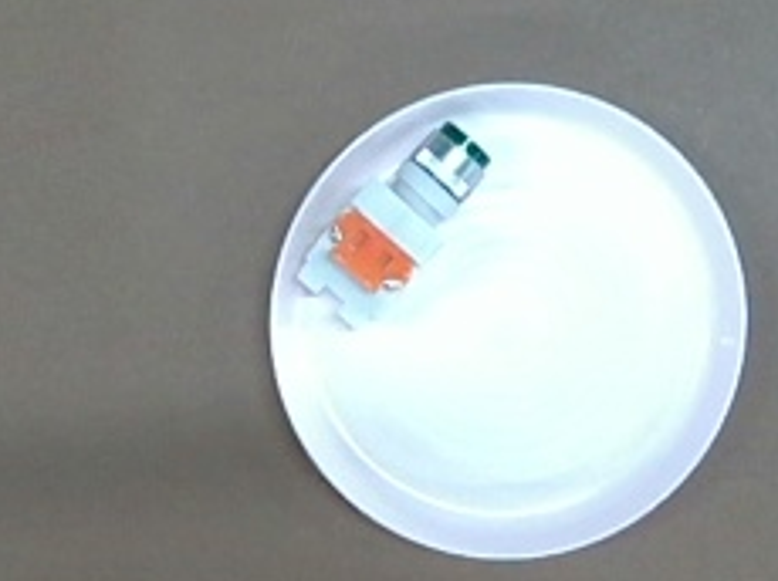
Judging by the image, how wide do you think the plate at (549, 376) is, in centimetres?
I'd estimate 18.5cm.
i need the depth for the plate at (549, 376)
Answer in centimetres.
The plate at (549, 376) sits about 52.5cm away.
